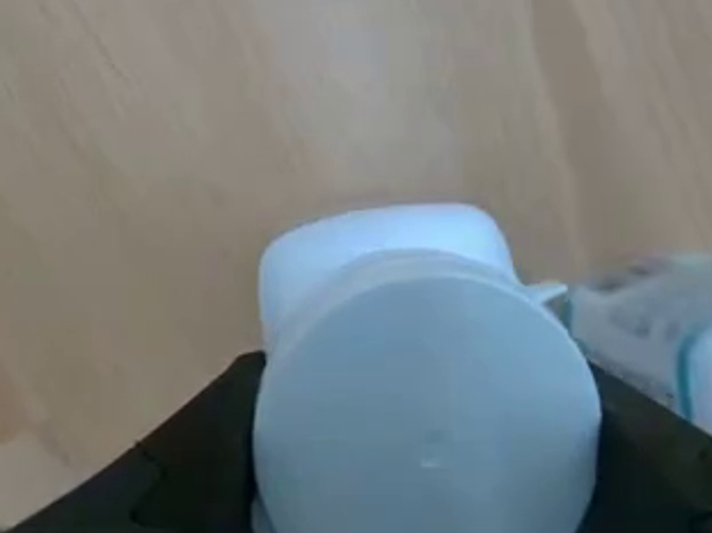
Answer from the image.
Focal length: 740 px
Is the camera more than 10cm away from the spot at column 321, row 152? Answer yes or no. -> yes
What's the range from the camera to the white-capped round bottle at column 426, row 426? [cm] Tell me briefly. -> Roughly 8.3cm from the viewpoint.
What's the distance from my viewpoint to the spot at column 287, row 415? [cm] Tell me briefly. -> Around 8.3cm.
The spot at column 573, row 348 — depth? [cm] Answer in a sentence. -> I'd say 8.3cm.
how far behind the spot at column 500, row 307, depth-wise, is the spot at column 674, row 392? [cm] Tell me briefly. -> 4.4cm, approximately.
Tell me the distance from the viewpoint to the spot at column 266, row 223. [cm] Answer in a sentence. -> I'd estimate 16.7cm.
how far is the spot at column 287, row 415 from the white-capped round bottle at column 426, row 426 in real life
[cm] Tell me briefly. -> Somewhere around 1.6cm.
